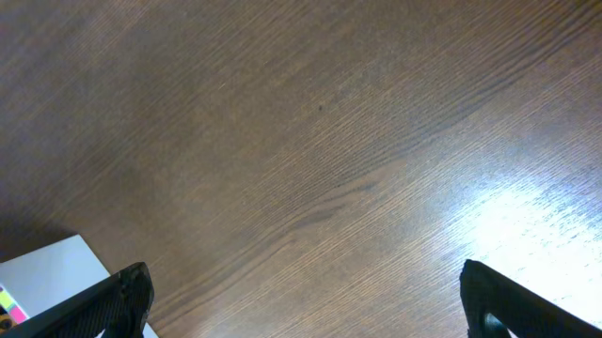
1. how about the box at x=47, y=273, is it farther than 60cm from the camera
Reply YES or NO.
NO.
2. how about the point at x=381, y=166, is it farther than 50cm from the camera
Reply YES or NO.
NO.
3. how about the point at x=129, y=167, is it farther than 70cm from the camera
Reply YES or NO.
NO.
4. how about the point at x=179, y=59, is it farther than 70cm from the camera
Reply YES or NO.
NO.
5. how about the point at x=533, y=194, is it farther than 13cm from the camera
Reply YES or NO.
YES.
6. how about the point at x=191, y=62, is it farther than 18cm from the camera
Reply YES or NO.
YES.
